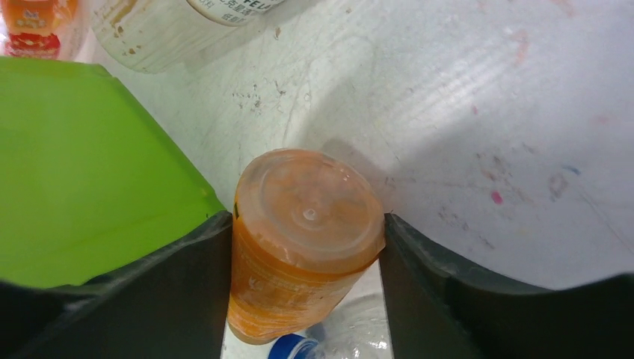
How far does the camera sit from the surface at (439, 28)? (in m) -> Roughly 0.125 m.
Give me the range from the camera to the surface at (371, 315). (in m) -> Roughly 0.176 m.
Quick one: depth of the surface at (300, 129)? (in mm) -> Roughly 175 mm.
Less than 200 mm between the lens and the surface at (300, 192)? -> Yes.
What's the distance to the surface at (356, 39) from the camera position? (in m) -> Roughly 0.145 m.
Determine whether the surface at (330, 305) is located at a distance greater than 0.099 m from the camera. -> Yes.
